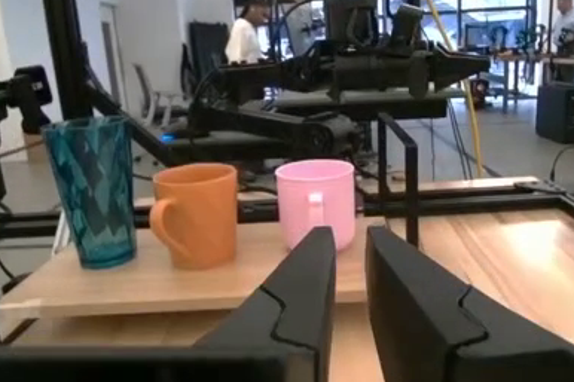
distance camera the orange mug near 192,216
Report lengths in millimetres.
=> Around 483 mm.
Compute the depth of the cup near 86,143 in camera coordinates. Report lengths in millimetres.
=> Around 491 mm.
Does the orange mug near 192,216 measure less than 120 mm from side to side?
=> Yes.
